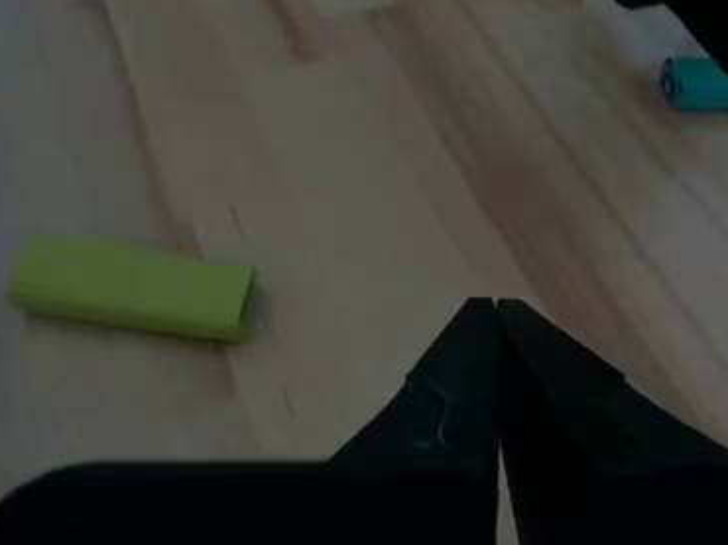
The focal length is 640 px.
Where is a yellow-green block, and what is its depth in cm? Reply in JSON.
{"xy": [89, 280], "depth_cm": 20.6}
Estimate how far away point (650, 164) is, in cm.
28.2
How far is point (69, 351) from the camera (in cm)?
20.6
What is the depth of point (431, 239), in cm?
24.6
